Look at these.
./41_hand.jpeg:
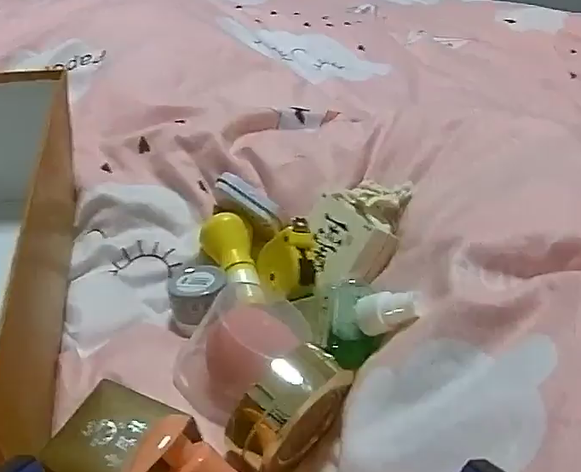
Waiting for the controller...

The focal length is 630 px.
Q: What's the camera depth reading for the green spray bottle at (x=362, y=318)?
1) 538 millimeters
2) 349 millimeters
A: 2) 349 millimeters
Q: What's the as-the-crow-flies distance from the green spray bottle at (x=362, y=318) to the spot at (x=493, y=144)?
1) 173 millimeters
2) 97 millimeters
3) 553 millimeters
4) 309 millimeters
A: 1) 173 millimeters
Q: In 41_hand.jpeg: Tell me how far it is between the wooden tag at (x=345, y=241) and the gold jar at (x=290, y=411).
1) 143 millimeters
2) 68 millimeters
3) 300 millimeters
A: 1) 143 millimeters
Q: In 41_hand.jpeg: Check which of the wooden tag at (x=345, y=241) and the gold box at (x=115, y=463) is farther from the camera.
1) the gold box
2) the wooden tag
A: 2) the wooden tag
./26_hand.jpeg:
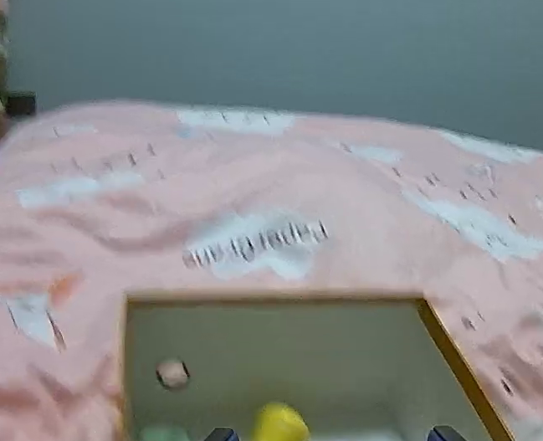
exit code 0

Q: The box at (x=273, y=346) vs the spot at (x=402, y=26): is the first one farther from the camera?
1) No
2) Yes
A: 1) No
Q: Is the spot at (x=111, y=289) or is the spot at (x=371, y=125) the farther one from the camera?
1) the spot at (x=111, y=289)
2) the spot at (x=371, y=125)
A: 2) the spot at (x=371, y=125)
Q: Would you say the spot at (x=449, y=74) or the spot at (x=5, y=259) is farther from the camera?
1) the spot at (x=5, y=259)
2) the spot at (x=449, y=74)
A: 2) the spot at (x=449, y=74)
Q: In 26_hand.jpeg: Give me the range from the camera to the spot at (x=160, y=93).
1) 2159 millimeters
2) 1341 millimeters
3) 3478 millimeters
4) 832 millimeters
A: 1) 2159 millimeters
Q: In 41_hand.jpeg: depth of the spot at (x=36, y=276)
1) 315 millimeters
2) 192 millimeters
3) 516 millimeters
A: 1) 315 millimeters
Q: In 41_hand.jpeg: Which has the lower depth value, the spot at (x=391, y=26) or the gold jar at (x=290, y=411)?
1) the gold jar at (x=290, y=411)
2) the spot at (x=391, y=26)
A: 1) the gold jar at (x=290, y=411)
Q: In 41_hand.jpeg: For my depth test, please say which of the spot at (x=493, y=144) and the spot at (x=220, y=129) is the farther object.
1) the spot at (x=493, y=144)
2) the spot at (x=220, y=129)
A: 2) the spot at (x=220, y=129)
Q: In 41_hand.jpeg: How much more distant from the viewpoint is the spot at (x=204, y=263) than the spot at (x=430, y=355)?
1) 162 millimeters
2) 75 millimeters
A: 1) 162 millimeters
